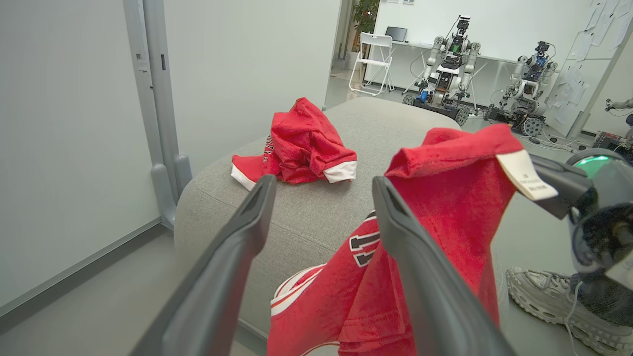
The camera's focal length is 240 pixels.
- Quick one: the hanging shirt at column 445, row 197 or the spot at pixel column 580, row 14, which is farther out from the camera? Reply in plain English.
- Probably the spot at pixel column 580, row 14.
- What's the range from the camera to the spot at pixel column 568, row 34? Reply in plain English.
- It's 233.5 centimetres away.
- Compare the depth of the spot at pixel column 322, row 101 and the spot at pixel column 290, row 87. Which is farther? Reply in plain English.
- The spot at pixel column 322, row 101, by depth.
- Camera-wise, the spot at pixel column 196, row 282 or the spot at pixel column 274, row 72, which is closer? Reply in plain English.
- Closer: the spot at pixel column 196, row 282
- Quick one: depth of the spot at pixel column 129, row 148? Reply in plain English.
- Its depth is about 53.9 centimetres.
- Give me the direct distance from the spot at pixel column 568, row 34 to the hanging shirt at column 445, row 197. Reply in plain English.
- It comes to 363.4 centimetres.
